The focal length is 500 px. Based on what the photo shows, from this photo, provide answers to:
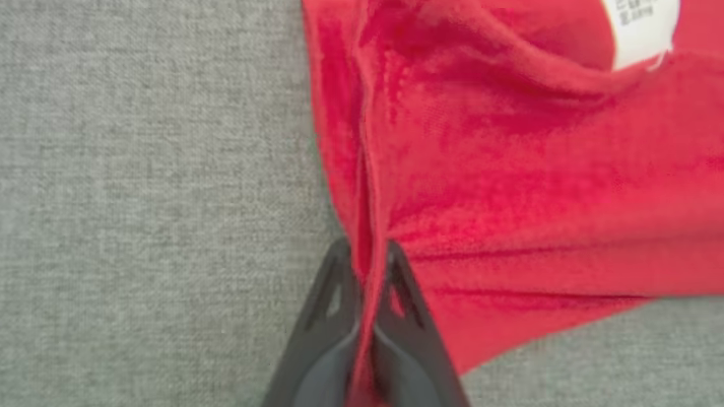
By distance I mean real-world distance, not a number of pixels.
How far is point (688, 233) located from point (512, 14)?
72 millimetres

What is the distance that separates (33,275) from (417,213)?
8.3 centimetres

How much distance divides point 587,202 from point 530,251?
20 mm

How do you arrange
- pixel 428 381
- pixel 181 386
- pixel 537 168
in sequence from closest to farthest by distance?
pixel 428 381 < pixel 181 386 < pixel 537 168

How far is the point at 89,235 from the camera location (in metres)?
0.103

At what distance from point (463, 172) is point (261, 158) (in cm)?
4.8

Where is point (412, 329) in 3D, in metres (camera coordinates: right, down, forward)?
(0.008, 0.020, 0.079)

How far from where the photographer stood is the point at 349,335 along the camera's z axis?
0.076 m

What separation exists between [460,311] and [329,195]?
4.0 cm

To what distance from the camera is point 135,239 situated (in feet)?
0.343

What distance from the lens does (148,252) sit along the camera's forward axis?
4.11 inches

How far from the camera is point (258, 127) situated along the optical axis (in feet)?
0.379

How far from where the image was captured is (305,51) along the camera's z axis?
123mm

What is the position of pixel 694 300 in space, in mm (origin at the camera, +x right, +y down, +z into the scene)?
(83, 24, 123)

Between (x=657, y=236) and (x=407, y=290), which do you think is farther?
(x=657, y=236)

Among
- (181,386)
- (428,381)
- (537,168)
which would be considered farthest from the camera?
(537,168)

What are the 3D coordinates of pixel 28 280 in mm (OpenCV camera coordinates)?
(-69, 16, 99)

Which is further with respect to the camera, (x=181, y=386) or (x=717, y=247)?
(x=717, y=247)

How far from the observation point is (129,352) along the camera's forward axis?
9.9 centimetres

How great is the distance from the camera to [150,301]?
0.334ft

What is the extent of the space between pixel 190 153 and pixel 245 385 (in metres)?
0.052

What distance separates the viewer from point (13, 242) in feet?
0.330
